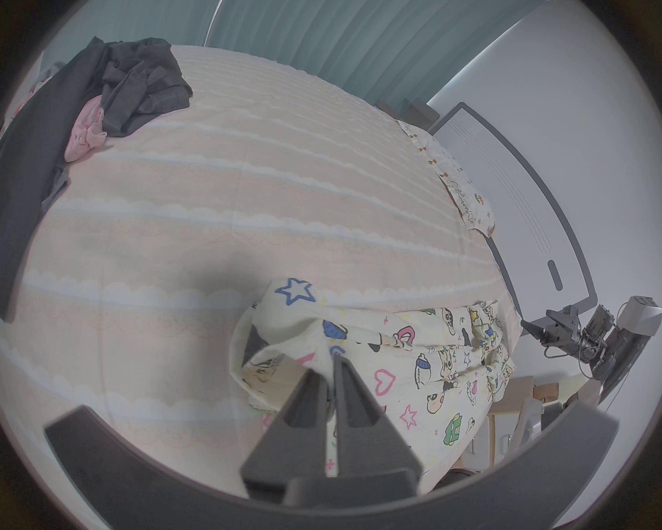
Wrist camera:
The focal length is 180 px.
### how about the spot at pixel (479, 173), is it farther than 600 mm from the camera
yep

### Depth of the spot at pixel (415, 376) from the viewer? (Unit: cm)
13.0 cm

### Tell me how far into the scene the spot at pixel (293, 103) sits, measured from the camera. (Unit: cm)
33.2 cm

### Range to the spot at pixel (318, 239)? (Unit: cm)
18.8 cm

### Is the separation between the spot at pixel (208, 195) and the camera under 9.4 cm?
nope

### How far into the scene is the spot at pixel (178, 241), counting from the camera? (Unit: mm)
117 mm

